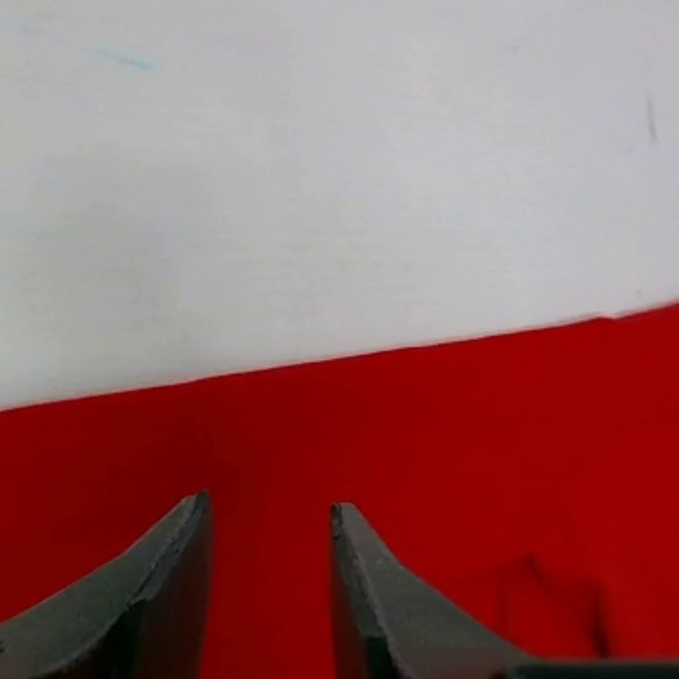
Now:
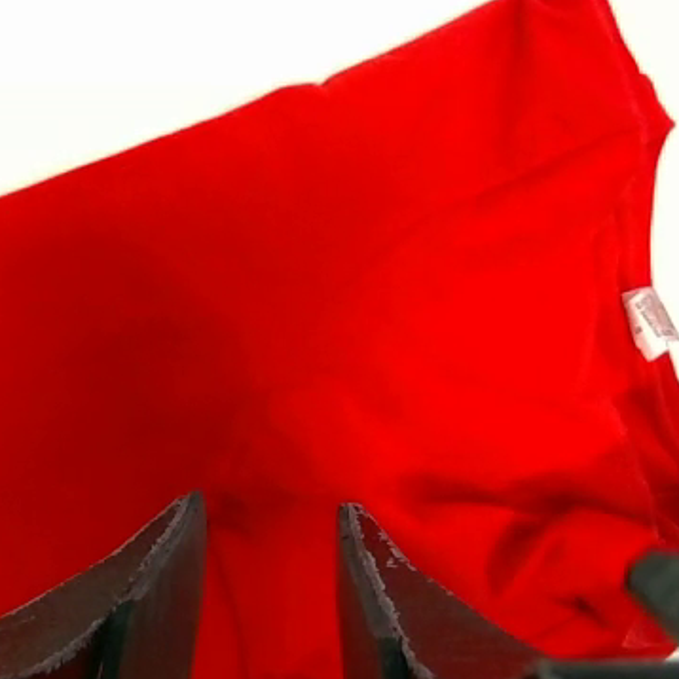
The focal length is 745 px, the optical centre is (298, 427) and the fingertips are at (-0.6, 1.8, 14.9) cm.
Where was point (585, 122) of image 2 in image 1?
out of view
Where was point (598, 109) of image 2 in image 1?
out of view
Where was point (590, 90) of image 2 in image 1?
out of view
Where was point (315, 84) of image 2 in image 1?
[612, 319]
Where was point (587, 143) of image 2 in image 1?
out of view
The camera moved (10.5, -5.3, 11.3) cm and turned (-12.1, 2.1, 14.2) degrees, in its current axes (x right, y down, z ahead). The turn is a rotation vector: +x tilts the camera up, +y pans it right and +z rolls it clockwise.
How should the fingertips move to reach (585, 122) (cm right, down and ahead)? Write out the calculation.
Same point in image 1: out of view, so can't triangulate
Depth by eye ~ 25.7 cm
Right of the camera ~ 10.0 cm
Down from the camera ~ -10.7 cm
Offset = (right, down, depth) - fingertips = (10.0, -10.7, 25.7) - (-0.6, 1.8, 14.9) = (10.6, -12.5, 10.8) cm
Between the fingers? no
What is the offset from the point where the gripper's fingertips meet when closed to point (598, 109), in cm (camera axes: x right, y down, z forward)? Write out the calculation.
Same point in image 1: out of view, so can't triangulate
Depth by eye ~ 25.8 cm
Right of the camera ~ 10.5 cm
Down from the camera ~ -11.2 cm
Offset = (right, down, depth) - fingertips = (10.5, -11.2, 25.8) - (-0.6, 1.8, 14.9) = (11.1, -13.0, 10.9) cm
Between the fingers? no
